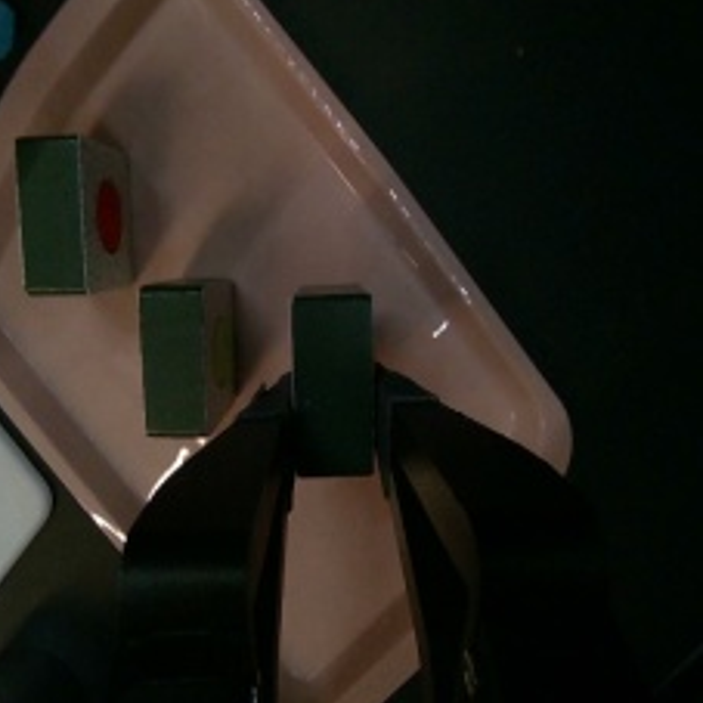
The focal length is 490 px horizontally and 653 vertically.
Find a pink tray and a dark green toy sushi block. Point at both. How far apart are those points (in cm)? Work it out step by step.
Pink tray: pixel (246, 168), depth: about 17.0 cm
Dark green toy sushi block: pixel (72, 193), depth: about 14.3 cm
Gap across the image: about 5.0 cm
Depth gap = 17.0 - 14.3 = 2.7 cm
Distance = sqrt(gap across the image^2 + depth gap^2) = sqrt(5.0^2 + 2.7^2) = 5.7 cm
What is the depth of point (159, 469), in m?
0.186
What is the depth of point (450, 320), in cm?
17.4
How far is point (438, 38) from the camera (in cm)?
16.5
